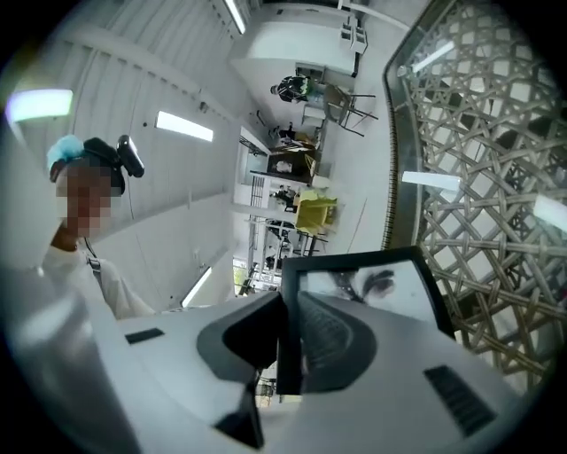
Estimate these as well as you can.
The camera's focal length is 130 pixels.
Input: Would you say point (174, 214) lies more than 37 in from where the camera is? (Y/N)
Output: Y.
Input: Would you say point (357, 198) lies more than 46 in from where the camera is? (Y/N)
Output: Y.
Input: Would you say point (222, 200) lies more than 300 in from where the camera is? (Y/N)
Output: N.
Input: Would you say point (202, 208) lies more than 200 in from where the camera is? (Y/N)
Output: N.
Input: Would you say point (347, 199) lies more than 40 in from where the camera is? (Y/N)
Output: Y.
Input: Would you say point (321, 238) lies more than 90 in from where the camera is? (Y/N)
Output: Y.
